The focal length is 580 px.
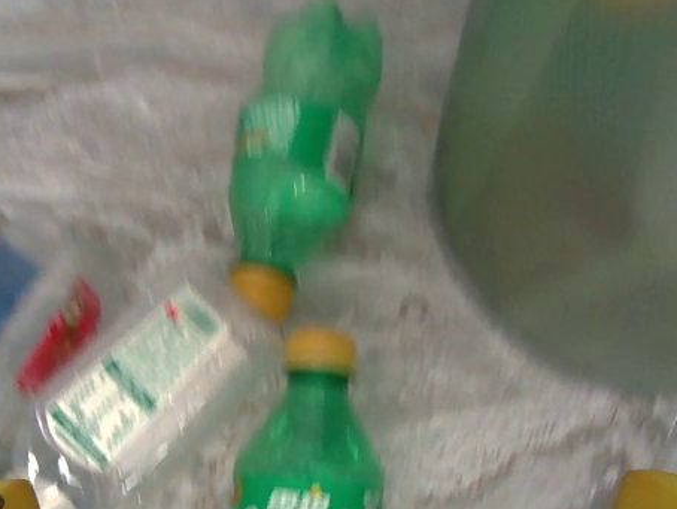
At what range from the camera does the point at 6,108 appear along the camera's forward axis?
1.073 feet

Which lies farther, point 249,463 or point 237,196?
point 237,196

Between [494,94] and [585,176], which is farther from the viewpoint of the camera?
[494,94]

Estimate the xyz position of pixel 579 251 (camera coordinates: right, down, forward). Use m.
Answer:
(0.079, -0.001, 0.193)

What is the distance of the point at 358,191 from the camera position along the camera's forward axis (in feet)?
1.045

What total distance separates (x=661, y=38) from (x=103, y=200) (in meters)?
0.268

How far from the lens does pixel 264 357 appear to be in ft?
0.772

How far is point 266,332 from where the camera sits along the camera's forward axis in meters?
0.239

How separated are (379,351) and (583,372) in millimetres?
97

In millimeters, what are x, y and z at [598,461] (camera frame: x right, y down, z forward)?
(123, 98, 272)

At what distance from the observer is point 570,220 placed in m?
0.187

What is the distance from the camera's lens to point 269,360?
24.1 cm

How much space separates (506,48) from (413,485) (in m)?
0.188

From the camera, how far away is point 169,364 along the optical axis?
0.713 ft

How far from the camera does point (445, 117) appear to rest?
287 mm

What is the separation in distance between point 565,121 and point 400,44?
0.215 meters

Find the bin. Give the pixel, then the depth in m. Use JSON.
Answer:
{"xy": [633, 151], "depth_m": 0.146}

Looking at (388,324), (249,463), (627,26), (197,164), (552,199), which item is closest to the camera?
(627,26)
